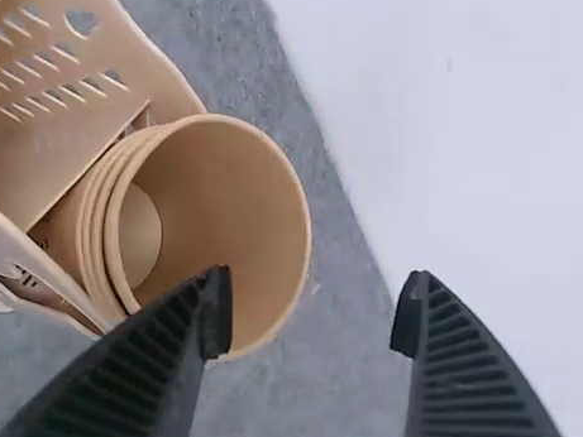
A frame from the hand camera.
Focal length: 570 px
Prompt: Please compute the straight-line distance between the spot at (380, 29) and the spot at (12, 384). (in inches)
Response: around 13.1 in

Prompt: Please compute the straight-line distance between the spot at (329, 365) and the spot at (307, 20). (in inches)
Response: around 11.7 in

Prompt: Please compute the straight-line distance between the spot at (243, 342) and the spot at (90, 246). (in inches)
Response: around 2.3 in

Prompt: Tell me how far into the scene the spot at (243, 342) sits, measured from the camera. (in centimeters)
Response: around 18.5 cm

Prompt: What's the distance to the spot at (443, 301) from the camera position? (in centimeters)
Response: around 11.6 cm

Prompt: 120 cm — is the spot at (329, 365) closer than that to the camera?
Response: yes

